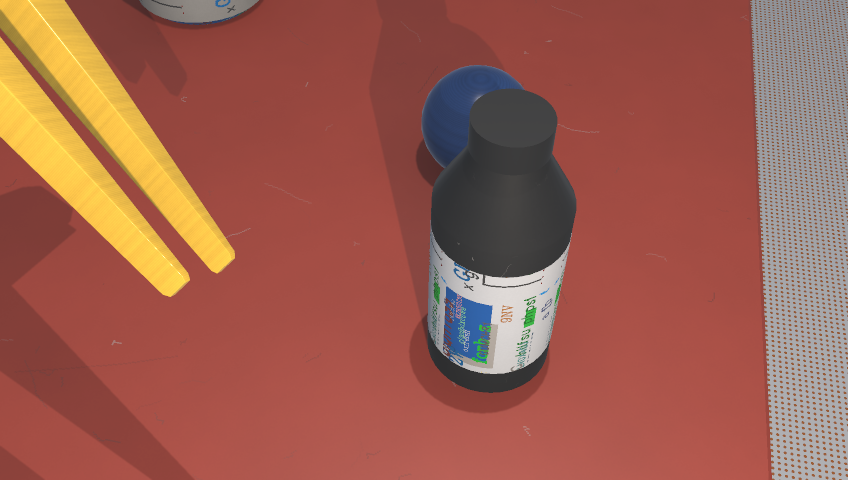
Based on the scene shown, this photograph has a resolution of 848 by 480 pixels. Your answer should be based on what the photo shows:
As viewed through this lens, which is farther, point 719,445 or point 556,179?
point 719,445

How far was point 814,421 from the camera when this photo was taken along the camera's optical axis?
1.38m

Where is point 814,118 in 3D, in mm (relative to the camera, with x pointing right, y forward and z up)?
(748, 1808, 233)

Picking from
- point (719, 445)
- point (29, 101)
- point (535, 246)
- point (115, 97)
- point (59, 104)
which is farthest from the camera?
point (59, 104)

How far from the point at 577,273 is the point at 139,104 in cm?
25.8

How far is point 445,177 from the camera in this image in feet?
1.14

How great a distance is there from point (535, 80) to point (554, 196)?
0.22 m

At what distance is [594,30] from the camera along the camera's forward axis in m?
0.57

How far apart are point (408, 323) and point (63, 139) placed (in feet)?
0.67

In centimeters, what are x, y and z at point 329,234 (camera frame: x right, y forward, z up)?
(-4.6, 46.2, 0.3)

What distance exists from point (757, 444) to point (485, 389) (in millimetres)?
114

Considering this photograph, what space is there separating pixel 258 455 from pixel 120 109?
0.525 feet

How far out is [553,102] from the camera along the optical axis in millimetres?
529

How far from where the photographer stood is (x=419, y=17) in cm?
57.8

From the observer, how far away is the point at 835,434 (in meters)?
1.36

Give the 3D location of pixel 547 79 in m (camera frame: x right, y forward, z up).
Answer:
(0.071, 0.542, 0.092)

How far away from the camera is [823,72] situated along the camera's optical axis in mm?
1899

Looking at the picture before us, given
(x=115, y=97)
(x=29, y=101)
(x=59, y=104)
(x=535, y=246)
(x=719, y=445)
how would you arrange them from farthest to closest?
(x=59, y=104)
(x=719, y=445)
(x=535, y=246)
(x=115, y=97)
(x=29, y=101)

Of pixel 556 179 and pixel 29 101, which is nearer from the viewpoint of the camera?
pixel 29 101

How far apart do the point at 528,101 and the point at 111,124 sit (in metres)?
0.14

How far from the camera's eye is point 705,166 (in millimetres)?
497

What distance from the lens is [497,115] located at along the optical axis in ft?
1.06

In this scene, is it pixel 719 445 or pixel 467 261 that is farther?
pixel 719 445
